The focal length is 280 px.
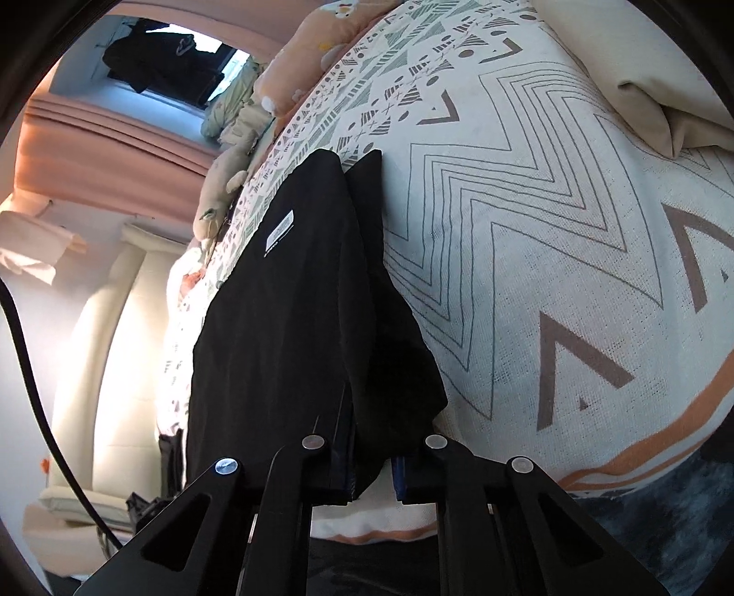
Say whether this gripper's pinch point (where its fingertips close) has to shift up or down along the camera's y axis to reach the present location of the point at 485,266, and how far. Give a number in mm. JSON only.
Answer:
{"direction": "up", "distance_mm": 59}

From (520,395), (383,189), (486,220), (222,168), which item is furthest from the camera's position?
(222,168)

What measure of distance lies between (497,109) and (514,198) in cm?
7.3

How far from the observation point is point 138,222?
1.376 m

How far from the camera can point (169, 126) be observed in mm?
1074

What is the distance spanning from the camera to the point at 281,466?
0.226ft

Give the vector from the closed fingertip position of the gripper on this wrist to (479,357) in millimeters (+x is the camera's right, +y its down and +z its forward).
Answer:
(43, -19, -18)

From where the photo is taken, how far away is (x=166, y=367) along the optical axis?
2.761 ft

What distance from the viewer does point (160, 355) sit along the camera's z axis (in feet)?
3.590

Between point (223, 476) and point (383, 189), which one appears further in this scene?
point (383, 189)

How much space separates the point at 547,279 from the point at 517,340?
2.7 centimetres

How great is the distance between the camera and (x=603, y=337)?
0.072 m

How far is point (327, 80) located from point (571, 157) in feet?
2.337

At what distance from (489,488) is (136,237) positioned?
2.178 m

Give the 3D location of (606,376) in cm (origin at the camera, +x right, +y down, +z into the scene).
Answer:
(7.7, 2.0, 6.9)

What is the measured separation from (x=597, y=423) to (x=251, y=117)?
1.790 m

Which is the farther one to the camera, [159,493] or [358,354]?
[159,493]

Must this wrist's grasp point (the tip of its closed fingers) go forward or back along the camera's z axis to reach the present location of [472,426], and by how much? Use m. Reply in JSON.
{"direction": "back", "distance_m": 0.025}

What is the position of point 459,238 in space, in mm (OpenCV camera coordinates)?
(44, -39, 135)

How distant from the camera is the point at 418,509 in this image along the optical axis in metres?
0.112

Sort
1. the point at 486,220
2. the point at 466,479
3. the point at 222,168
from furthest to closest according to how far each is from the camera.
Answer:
the point at 222,168, the point at 486,220, the point at 466,479

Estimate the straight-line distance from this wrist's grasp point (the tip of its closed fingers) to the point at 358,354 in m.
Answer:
0.033

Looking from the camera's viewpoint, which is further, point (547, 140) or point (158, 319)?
point (158, 319)

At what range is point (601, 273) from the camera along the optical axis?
0.250 ft

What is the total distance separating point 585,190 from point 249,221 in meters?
0.630

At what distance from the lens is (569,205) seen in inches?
3.52

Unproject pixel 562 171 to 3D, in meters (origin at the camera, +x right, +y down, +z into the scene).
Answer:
(0.084, -0.064, 0.093)
